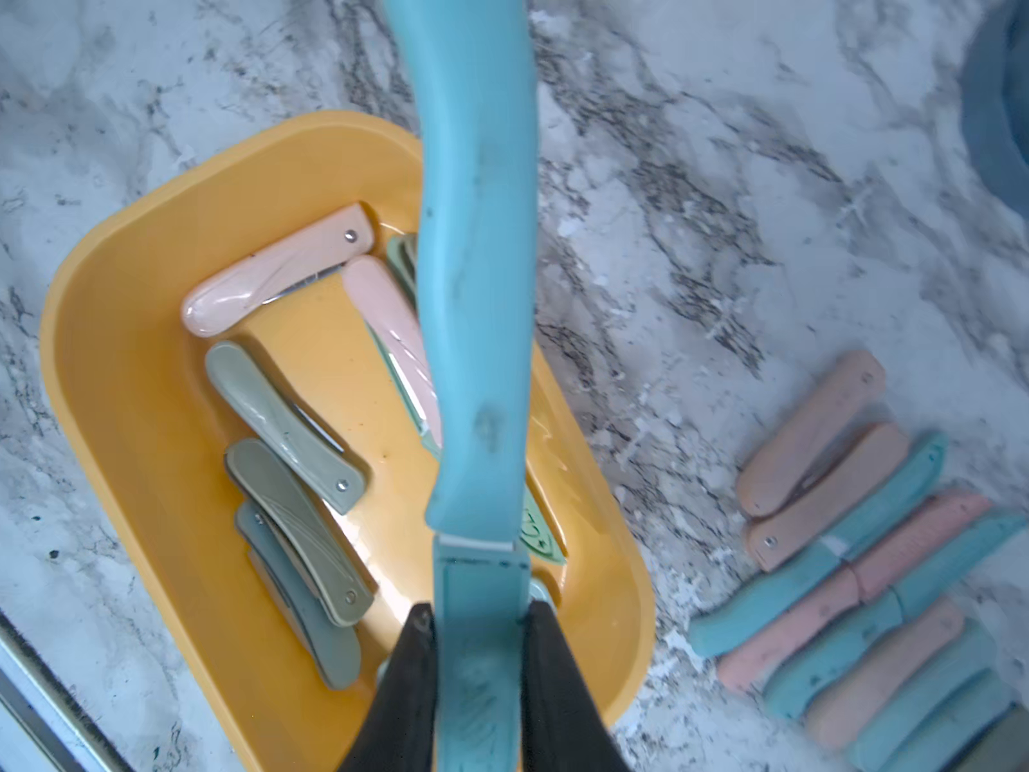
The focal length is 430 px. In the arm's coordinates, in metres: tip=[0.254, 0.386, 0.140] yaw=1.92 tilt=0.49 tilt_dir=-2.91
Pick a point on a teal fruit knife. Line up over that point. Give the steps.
Teal fruit knife: at (768, 596)
Spot straight below the gripper: (470, 631)
Offset right in the picture ≈ 0.164 m
Offset up in the picture ≈ -0.048 m, after correcting for the viewing angle (in raw pixels, the point is above the landing spot)
Picture right, in the arm's axes = (cos(yaw), sin(yaw)) = (cos(1.92), sin(1.92)) = (-0.342, 0.940)
Picture up, in the arm's axes = (-sin(yaw), cos(yaw)) = (-0.940, -0.342)
Move = offset right × picture right + offset up × picture up = 0.164 × (-0.342, 0.940) + (-0.048) × (-0.940, -0.342) = (-0.011, 0.171) m
Goal = tip + move = (0.254, 0.386) + (-0.011, 0.171) = (0.243, 0.557) m
Distance to move = √((-0.011)² + 0.171²) = 0.171 m
Lined up before moving (within 0.02 m)? 0.171 ≥ 0.02, so no
